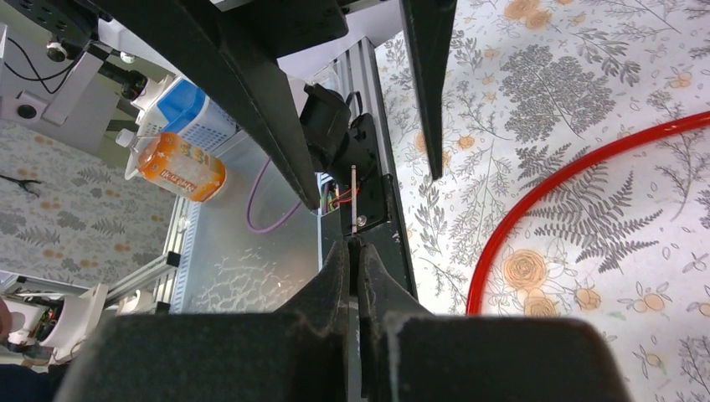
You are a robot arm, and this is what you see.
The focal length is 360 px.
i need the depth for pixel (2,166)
approximately 166.4 centimeters
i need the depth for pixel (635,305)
approximately 28.4 centimeters
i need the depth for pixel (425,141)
approximately 15.1 centimeters
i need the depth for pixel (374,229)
approximately 47.3 centimeters
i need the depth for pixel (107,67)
approximately 114.8 centimeters
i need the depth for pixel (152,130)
approximately 101.8 centimeters
